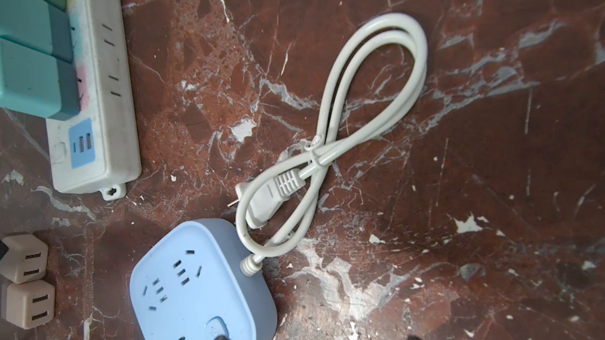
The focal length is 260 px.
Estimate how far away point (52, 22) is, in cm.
20.2
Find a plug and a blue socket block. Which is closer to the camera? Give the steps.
Plug: pixel (23, 264), depth ≈ 27.3 cm
Blue socket block: pixel (28, 81), depth ≈ 18.3 cm
Comparison: 18.3 < 27.3
Closer to the camera: blue socket block
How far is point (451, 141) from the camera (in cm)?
13.9
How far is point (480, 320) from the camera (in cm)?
13.6
